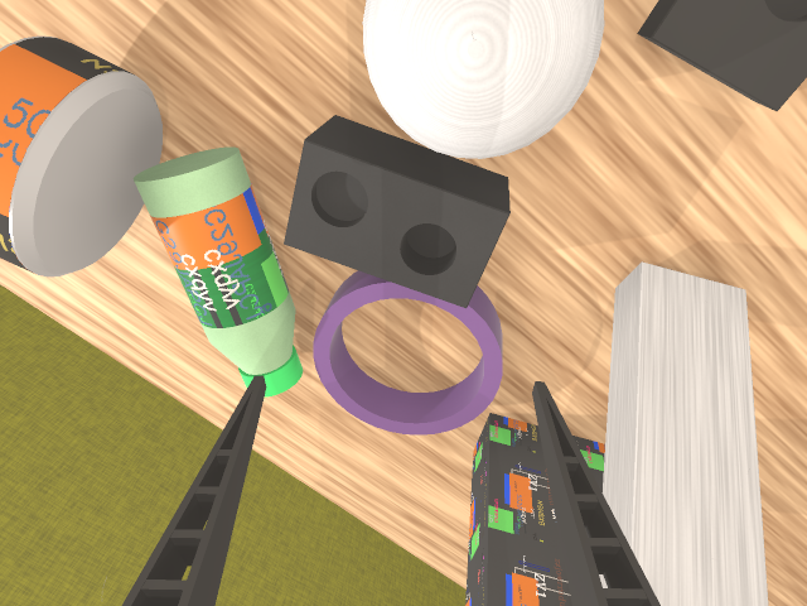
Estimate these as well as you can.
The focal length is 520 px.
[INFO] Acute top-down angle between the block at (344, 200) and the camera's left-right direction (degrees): 17°
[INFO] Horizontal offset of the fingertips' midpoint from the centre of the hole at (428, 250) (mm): 8mm
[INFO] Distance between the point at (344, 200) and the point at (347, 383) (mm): 109mm
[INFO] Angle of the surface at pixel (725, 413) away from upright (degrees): 30°
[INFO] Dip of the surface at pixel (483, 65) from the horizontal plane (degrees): 9°
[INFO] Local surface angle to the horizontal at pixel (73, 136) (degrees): 90°
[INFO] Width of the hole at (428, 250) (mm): 22mm
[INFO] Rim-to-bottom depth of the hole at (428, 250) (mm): 15mm
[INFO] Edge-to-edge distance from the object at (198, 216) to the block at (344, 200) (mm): 18mm
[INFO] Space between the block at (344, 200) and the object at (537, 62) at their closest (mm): 12mm
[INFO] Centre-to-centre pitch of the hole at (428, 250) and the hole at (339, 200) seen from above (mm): 38mm
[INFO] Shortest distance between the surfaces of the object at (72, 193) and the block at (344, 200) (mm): 67mm
